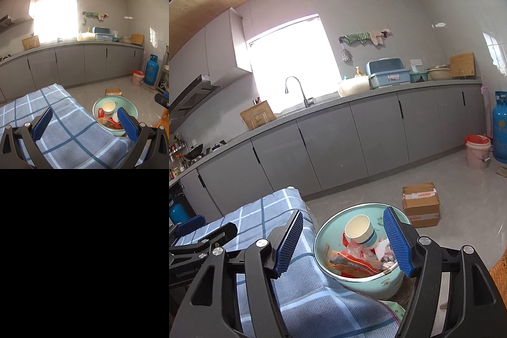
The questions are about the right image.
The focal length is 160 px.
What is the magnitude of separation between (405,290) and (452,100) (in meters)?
1.587

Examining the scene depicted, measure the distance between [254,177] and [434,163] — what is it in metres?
1.669

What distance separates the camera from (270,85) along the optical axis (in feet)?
4.941

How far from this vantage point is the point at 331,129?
3.951ft

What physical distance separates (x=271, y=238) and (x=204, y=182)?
5.940 ft

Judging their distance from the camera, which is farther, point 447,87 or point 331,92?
point 331,92

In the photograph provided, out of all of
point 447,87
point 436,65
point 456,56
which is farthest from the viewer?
point 436,65

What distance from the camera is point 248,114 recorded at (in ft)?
4.801

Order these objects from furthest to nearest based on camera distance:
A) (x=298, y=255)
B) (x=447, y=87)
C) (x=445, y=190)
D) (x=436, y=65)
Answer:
(x=436, y=65)
(x=447, y=87)
(x=445, y=190)
(x=298, y=255)

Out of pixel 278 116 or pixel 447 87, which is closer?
pixel 447 87

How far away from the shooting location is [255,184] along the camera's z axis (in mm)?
1321

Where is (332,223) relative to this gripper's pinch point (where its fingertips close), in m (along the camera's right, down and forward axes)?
(-0.018, 0.099, 0.262)

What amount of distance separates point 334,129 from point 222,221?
97.8 cm

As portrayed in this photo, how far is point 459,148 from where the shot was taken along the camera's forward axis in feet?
4.433

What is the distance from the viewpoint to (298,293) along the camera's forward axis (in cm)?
21.0

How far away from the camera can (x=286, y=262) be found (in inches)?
3.21

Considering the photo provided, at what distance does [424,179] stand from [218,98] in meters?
2.449

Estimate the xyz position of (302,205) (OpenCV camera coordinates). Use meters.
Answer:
(-0.123, 0.124, 0.531)

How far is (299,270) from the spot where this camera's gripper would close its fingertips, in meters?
0.215

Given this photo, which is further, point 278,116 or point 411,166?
point 278,116

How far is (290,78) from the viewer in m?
1.377

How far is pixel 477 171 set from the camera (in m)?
0.986

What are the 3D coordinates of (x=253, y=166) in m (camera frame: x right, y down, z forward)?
(-0.736, -0.021, 1.258)

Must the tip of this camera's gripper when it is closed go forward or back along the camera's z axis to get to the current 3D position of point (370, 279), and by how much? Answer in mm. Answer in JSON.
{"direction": "forward", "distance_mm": 83}

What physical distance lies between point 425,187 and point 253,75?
1.985 meters

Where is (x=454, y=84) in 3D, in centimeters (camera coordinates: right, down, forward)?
(112.2, -82.6, 108.6)

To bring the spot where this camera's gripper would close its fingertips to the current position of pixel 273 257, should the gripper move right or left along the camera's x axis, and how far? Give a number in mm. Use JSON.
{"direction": "left", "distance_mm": 39}
